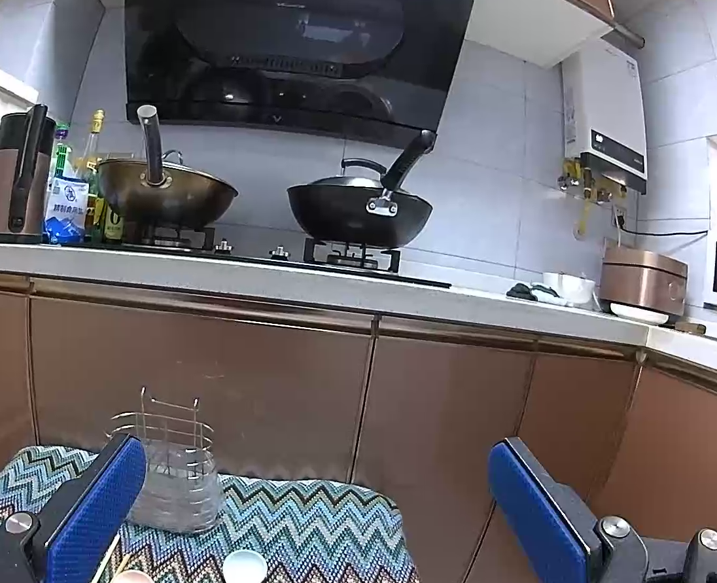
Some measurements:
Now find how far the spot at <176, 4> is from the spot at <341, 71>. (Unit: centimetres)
About 45.1 cm

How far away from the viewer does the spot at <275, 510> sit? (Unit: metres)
About 0.499 m

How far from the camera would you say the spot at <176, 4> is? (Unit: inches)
About 28.5 in

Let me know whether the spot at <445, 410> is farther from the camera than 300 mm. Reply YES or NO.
YES

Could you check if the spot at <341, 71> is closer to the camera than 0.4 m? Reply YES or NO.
NO

